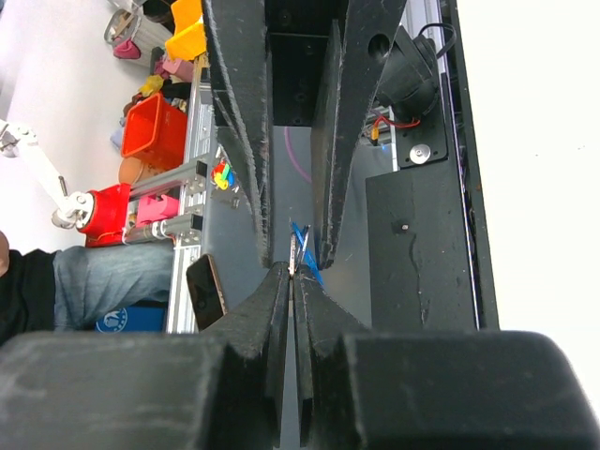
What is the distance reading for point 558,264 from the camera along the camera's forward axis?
40.0cm

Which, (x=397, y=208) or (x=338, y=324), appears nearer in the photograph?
(x=338, y=324)

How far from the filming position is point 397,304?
0.491 metres

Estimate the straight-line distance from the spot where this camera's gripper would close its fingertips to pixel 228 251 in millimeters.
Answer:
579

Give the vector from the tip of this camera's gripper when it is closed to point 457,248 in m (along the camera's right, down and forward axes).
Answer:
(0.205, 0.013, 0.314)

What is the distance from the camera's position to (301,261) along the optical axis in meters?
0.145

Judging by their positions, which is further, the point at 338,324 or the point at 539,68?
the point at 539,68

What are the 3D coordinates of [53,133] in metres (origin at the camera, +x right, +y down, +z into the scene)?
(-1.371, -0.506, 2.051)

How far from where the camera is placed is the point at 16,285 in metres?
0.890

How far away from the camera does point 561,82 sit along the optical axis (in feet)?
1.447

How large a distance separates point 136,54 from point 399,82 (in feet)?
8.184

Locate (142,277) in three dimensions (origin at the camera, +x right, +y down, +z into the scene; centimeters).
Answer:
(-37.2, 12.7, 87.7)

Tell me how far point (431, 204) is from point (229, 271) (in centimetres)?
38.8

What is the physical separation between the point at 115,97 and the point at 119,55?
0.914 feet

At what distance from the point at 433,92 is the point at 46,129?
2.221m

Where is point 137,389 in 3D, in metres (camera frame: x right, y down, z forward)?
(-0.013, 0.014, 0.031)

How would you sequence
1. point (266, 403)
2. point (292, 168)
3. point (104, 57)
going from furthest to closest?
point (104, 57) → point (292, 168) → point (266, 403)

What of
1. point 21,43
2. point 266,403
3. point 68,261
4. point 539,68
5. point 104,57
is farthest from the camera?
point 104,57

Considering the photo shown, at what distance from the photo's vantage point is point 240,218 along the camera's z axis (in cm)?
71.4

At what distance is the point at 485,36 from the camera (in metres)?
0.511

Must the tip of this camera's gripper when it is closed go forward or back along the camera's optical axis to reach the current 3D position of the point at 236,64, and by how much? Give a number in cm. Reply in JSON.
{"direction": "back", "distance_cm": 2.6}

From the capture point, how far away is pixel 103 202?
0.887 meters

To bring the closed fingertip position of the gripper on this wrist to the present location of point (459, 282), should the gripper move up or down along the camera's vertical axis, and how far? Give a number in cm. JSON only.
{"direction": "down", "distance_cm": 5.4}

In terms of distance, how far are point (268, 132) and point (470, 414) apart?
0.114m

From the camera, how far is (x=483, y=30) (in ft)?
1.690

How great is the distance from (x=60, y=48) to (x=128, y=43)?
385 mm

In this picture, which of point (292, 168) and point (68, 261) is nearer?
point (292, 168)
